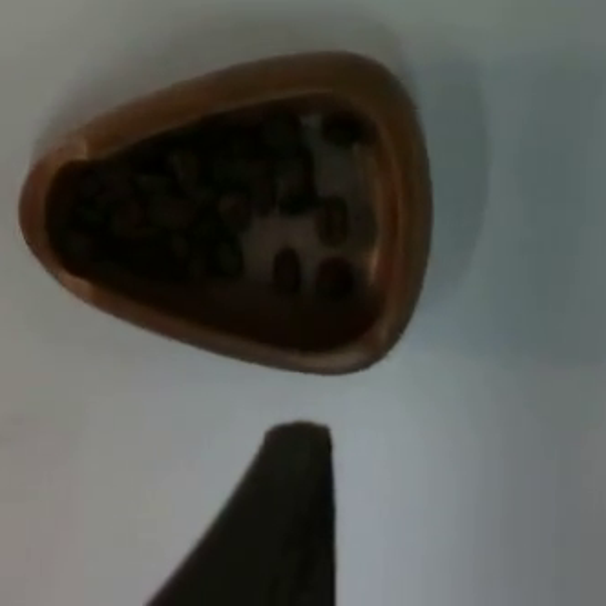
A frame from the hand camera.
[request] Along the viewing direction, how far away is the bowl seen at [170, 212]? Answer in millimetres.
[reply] Around 273 millimetres.
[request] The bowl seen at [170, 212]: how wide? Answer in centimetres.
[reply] I'd say 6.9 centimetres.
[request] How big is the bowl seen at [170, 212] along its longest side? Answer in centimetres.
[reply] It comes to about 9.8 centimetres.
